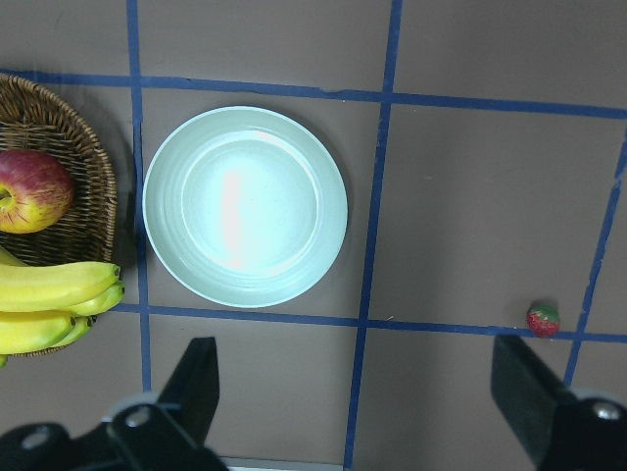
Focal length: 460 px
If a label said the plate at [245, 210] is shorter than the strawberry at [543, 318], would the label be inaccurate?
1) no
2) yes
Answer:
2) yes
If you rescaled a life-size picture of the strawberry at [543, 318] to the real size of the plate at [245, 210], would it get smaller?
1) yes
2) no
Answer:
2) no
